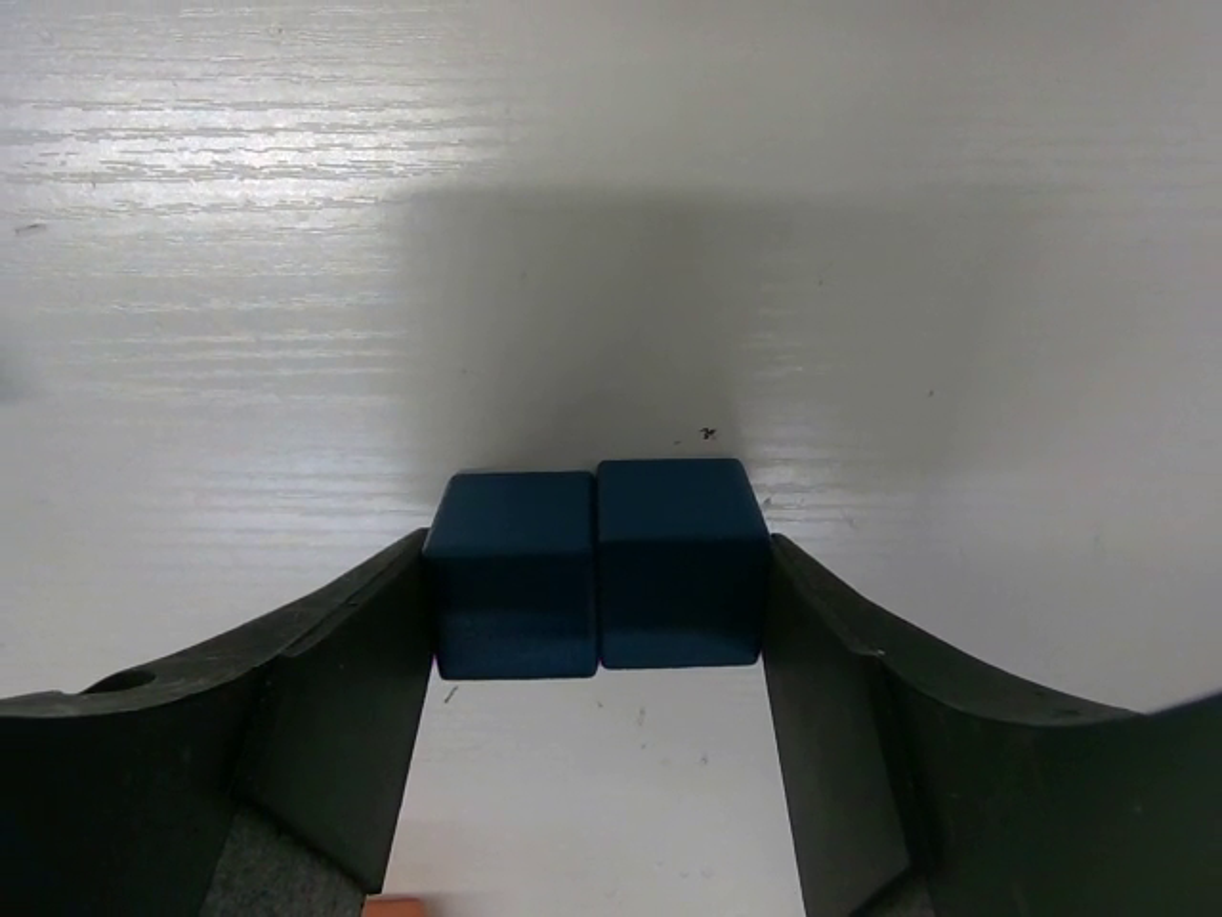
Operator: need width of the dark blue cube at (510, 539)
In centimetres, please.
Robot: Somewhere near 2.8 centimetres.
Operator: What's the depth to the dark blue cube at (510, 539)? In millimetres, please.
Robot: Approximately 131 millimetres.
